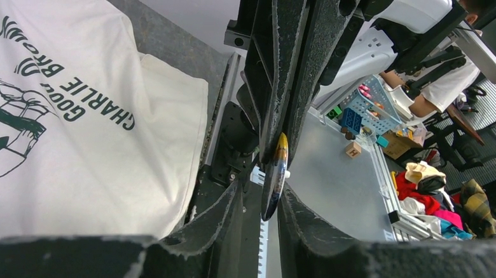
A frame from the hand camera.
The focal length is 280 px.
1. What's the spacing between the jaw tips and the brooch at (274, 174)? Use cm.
2.8 cm
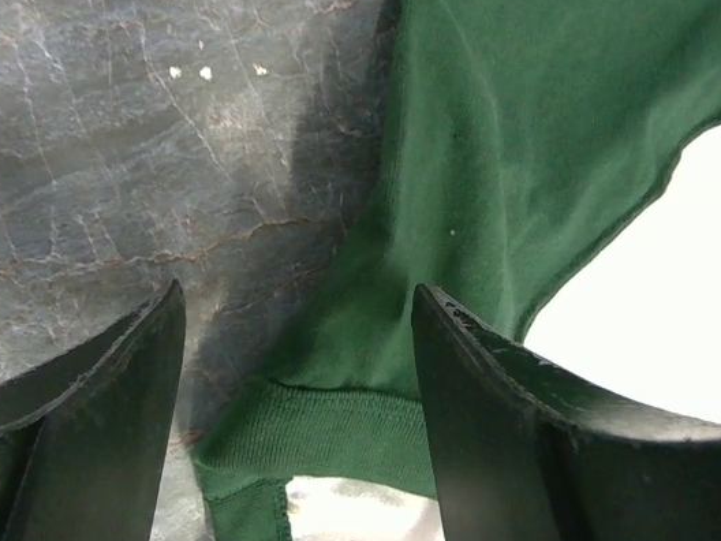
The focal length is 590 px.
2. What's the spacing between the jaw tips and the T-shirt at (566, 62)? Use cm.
10.8 cm
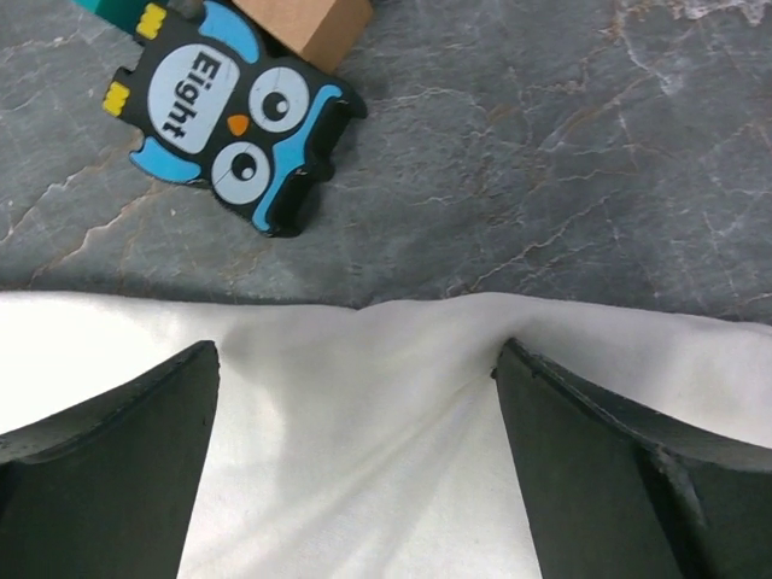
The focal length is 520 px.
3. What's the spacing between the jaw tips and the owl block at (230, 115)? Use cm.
7.6 cm
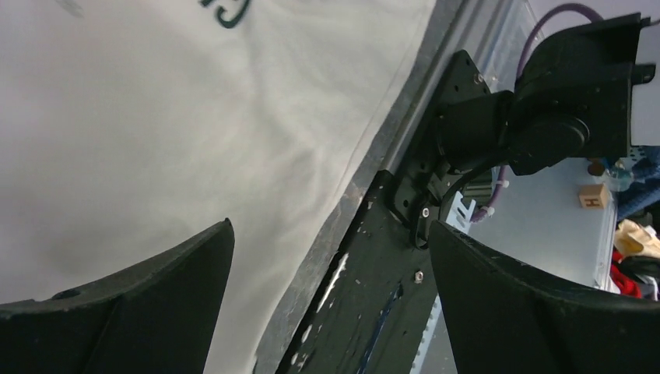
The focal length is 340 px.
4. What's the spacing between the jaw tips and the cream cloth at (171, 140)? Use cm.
9.6 cm
